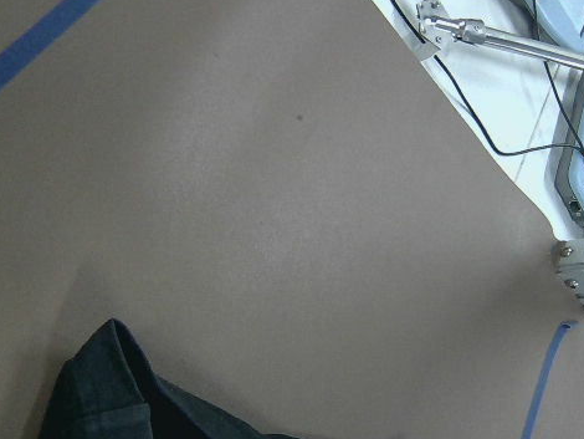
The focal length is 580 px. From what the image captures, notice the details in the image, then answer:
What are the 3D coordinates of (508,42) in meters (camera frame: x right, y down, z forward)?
(0.232, -0.189, 0.636)

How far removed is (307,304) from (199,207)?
0.082m

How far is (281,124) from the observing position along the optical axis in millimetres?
330

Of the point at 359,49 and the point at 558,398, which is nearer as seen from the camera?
the point at 359,49

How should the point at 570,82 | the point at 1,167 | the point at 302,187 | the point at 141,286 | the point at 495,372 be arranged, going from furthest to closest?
the point at 570,82 > the point at 495,372 > the point at 302,187 > the point at 141,286 > the point at 1,167

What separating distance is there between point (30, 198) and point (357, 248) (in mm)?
186

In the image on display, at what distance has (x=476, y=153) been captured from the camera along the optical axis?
1.434ft

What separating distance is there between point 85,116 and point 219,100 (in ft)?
0.242

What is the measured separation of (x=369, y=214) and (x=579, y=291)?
0.733 feet

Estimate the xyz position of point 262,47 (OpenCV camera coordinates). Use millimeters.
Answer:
(-17, -97, 332)

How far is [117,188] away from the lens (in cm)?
26.4

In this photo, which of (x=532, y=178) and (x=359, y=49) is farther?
(x=532, y=178)

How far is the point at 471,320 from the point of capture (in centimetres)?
40.1

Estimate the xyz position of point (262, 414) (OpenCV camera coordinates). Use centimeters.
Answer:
(-1.5, 9.9, 28.9)

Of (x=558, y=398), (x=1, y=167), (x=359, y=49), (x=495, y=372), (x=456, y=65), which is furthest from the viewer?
(x=456, y=65)

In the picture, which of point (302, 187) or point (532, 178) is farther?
point (532, 178)

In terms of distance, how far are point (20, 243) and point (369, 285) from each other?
0.198m

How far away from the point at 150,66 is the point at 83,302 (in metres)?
0.120

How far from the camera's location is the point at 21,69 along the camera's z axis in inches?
9.73

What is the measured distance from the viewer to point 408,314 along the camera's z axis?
0.364m

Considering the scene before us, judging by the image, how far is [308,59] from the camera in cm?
35.2

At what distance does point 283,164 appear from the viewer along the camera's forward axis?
32.5 cm

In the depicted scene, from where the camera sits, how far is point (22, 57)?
0.248m
